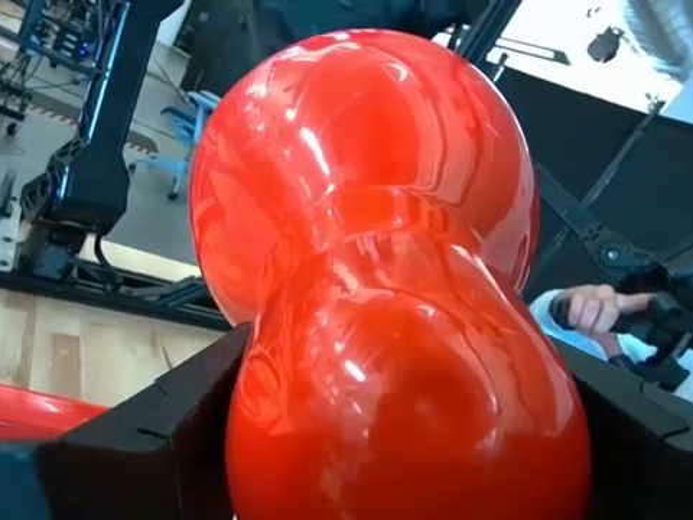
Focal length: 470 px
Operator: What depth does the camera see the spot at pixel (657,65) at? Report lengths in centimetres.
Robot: 332.6 cm, roughly.
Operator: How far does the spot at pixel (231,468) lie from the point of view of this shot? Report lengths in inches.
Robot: Around 2.6 in.
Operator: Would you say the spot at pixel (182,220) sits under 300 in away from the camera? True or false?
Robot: True.
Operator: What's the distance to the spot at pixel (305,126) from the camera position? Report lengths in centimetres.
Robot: 10.2 cm, roughly.
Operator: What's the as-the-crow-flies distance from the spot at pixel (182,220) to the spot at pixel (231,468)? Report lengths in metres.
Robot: Approximately 3.237 m.
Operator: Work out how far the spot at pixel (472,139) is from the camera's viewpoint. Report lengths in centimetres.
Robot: About 10.1 cm from the camera.
